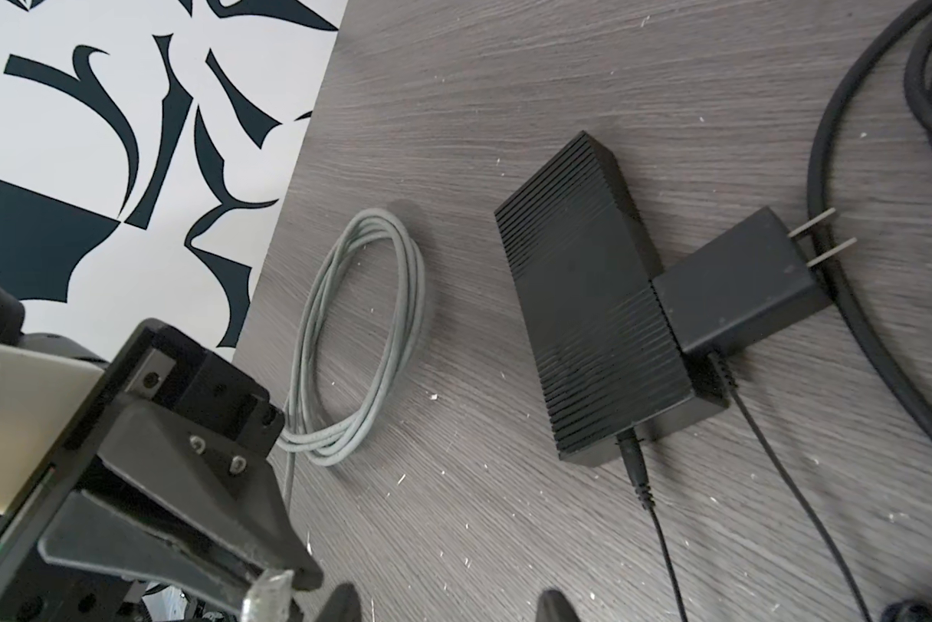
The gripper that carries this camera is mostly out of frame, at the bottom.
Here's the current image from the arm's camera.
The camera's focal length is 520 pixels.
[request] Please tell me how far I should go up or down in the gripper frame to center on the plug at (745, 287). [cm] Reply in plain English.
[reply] I'd say 1.3 cm up.
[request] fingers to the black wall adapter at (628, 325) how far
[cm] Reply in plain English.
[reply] Estimated at 15.2 cm.
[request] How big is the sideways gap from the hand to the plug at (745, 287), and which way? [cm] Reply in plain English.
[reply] Roughly 10.9 cm to the right for the plug at (745, 287).
